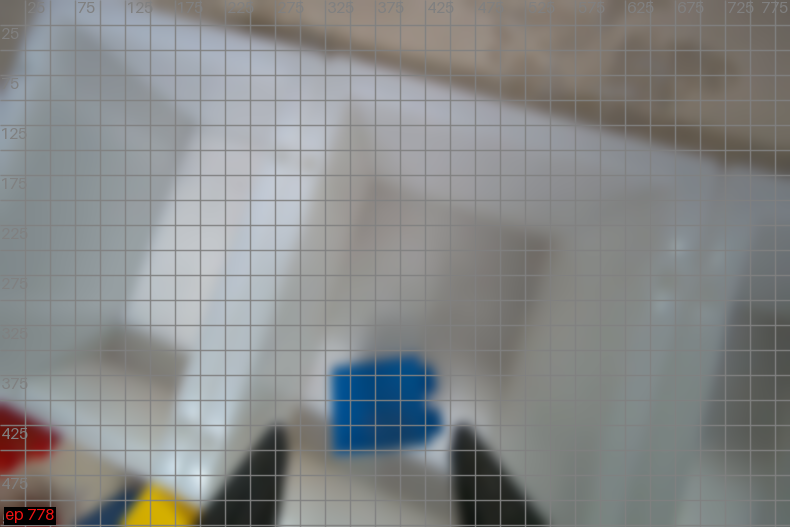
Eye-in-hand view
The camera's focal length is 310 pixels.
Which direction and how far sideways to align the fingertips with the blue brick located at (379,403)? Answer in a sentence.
The side offset from the fingertips to the blue brick located at (379,403) works out to 0.2 inches to the right.
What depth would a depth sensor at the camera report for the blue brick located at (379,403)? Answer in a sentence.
The depth of the blue brick located at (379,403) is 5.1 inches.
